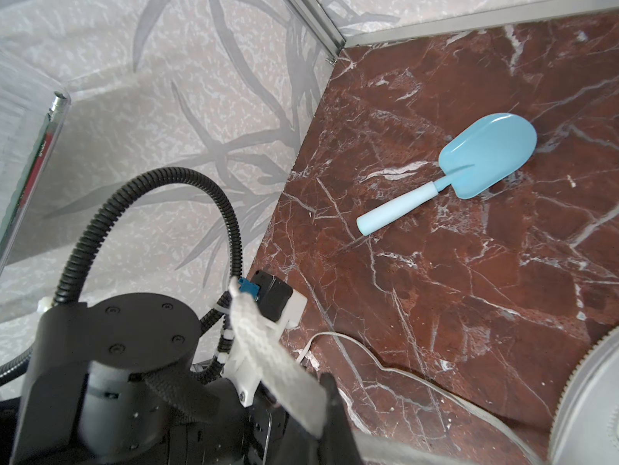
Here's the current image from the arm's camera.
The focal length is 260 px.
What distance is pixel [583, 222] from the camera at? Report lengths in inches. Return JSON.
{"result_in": 8.9}
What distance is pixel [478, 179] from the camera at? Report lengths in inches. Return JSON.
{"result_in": 10.9}
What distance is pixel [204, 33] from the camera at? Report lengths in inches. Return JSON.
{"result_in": 16.3}
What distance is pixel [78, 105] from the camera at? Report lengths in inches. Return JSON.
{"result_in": 14.1}
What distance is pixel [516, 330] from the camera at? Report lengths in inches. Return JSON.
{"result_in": 9.4}
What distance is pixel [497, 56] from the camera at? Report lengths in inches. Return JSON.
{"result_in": 12.0}
